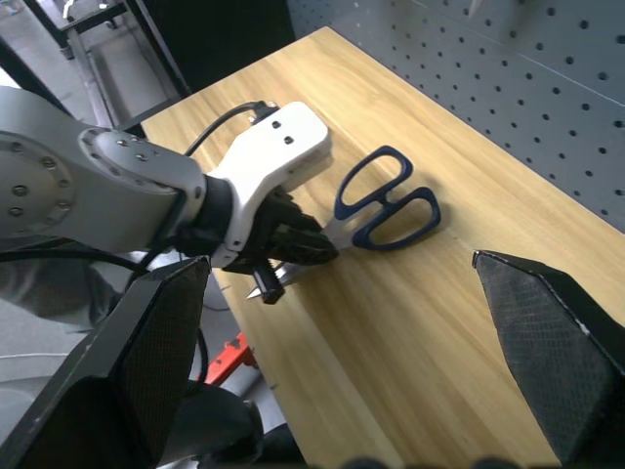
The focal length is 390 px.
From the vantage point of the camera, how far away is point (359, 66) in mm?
483

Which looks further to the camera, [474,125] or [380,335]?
[474,125]

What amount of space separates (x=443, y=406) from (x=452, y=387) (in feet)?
0.05

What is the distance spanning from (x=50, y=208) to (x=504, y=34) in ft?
1.09

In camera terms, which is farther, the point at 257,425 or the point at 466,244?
the point at 257,425

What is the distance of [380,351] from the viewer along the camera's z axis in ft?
0.91

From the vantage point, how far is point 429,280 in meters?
0.30

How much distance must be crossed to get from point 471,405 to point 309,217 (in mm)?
170

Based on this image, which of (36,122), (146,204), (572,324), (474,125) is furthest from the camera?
(474,125)

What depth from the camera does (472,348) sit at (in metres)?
0.27

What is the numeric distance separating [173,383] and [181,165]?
0.17 m

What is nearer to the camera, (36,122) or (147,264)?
(36,122)

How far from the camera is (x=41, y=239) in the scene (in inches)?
8.11

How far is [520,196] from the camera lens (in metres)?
0.33

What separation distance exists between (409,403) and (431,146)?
0.792ft

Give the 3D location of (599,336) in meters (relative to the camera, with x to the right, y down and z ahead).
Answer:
(0.049, 0.017, 0.063)

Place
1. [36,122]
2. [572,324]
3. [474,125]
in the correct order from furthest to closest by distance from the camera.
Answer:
[474,125] → [36,122] → [572,324]

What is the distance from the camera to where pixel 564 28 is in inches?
9.97

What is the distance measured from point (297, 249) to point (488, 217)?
16.7cm

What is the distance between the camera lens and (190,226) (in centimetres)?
23.3

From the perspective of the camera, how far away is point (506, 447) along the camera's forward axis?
0.23 m

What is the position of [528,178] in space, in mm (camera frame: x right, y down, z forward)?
(197, -48, 340)

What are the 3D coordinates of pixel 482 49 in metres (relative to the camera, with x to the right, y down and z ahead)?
(0.151, -0.158, 0.328)
